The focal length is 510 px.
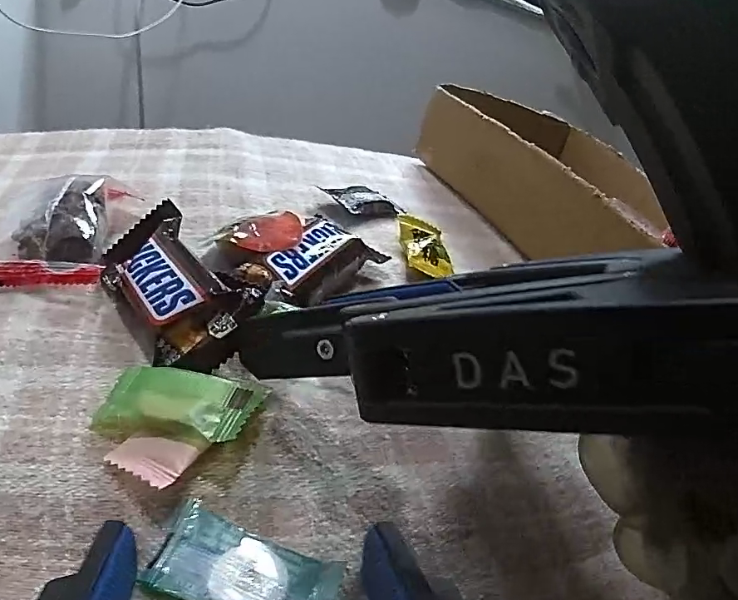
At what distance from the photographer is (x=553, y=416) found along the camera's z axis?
6.7 centimetres

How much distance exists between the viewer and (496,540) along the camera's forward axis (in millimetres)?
130

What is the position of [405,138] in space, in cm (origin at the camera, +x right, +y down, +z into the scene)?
(6.7, -25.6, 78.6)

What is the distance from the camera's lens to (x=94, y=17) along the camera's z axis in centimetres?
55.1

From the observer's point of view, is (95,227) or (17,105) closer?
(95,227)

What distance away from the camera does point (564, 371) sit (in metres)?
0.065

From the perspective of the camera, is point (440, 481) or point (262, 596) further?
point (440, 481)

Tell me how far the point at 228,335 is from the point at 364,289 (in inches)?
3.24

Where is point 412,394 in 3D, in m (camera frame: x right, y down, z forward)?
(0.007, 0.014, 0.077)

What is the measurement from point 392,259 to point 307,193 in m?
0.070

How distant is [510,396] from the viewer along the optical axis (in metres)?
0.069

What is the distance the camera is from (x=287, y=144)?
343 mm

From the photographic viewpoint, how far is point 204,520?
10.6 centimetres

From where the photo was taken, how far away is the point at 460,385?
0.239ft

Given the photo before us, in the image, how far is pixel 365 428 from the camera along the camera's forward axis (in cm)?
15.0

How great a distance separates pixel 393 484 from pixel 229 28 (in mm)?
674

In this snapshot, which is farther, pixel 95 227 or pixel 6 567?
pixel 95 227

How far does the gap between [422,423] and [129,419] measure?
0.082 m

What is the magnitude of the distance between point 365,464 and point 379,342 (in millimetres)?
72

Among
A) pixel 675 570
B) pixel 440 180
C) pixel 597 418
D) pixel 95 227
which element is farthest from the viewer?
pixel 440 180

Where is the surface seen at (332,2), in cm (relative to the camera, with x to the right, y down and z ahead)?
(-2.6, -42.2, 63.5)

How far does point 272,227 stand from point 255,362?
0.221 feet

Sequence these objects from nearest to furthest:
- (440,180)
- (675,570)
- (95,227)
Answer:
1. (675,570)
2. (95,227)
3. (440,180)
